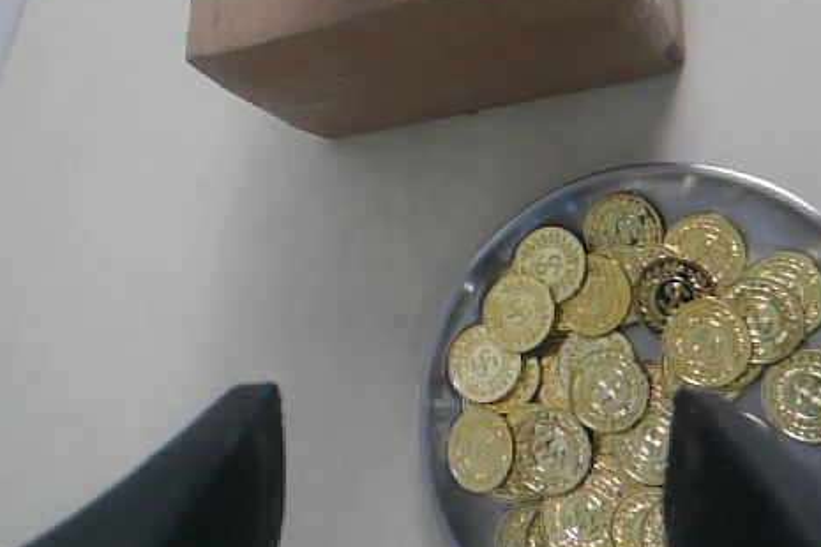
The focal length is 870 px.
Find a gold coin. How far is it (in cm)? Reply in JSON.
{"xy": [814, 397], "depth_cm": 32.4}
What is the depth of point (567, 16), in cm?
33.6
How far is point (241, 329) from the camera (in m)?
0.46
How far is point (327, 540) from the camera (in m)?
0.41
